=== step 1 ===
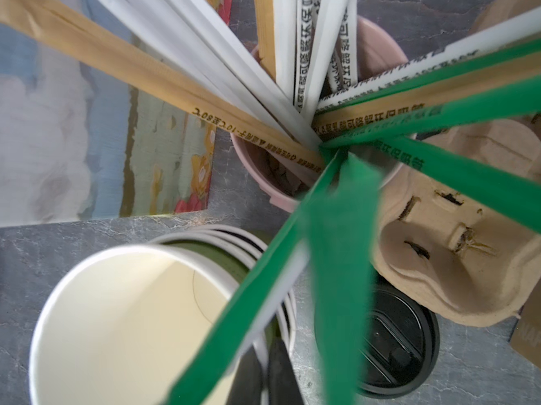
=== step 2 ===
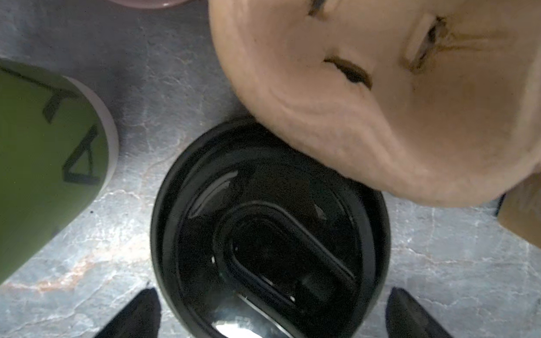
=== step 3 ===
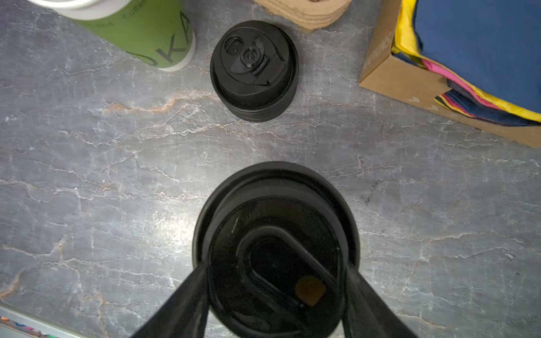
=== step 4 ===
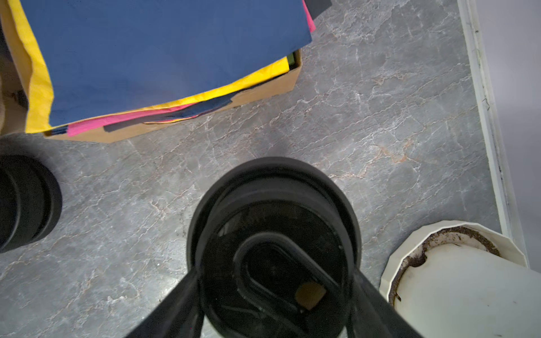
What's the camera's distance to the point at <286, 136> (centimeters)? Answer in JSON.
{"value_cm": 20.7}
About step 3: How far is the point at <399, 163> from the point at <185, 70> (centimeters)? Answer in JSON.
{"value_cm": 26.0}
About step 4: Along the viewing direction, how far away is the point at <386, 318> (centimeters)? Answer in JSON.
{"value_cm": 6.1}
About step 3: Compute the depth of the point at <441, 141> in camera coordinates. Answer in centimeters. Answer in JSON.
{"value_cm": 21.1}
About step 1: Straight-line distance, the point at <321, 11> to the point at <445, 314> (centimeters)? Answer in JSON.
{"value_cm": 18.5}
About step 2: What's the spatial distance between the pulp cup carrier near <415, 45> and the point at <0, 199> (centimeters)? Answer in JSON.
{"value_cm": 13.8}
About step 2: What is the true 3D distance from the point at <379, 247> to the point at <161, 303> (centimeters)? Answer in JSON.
{"value_cm": 11.7}
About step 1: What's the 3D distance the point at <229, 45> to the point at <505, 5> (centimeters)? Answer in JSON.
{"value_cm": 18.2}
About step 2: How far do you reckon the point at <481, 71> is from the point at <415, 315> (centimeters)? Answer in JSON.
{"value_cm": 7.2}
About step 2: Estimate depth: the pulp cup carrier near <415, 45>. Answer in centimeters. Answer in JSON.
{"value_cm": 11.0}
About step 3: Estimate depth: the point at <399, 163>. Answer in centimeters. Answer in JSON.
{"value_cm": 21.2}
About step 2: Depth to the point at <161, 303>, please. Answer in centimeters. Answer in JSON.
{"value_cm": 16.0}
